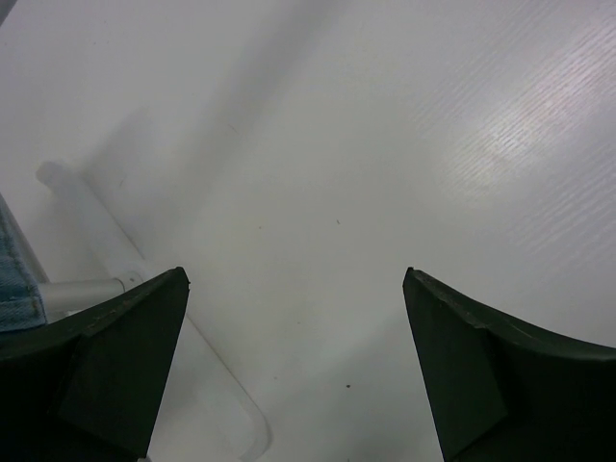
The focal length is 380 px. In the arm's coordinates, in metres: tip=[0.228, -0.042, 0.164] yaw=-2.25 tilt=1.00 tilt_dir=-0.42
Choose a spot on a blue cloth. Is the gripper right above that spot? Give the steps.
Blue cloth: pixel (22, 312)
Where the gripper would land: (379, 269)
Offset right in the picture ≈ -0.113 m
Offset up in the picture ≈ -0.014 m
Picture right, in the arm's axes = (cos(yaw), sin(yaw)) = (cos(-2.25), sin(-2.25)) = (-0.628, -0.778)
Picture up, in the arm's axes = (-sin(yaw), cos(yaw)) = (0.778, -0.628)
Move = offset right × picture right + offset up × picture up = -0.113 × (-0.628, -0.778) + (-0.014) × (0.778, -0.628) = (0.060, 0.097) m
Goal = tip + move = (0.228, -0.042) + (0.060, 0.097) = (0.288, 0.055) m
Distance to move = √(0.060² + 0.097²) = 0.114 m
Lined up (within 0.02 m)? 0.114 ≥ 0.02, so no
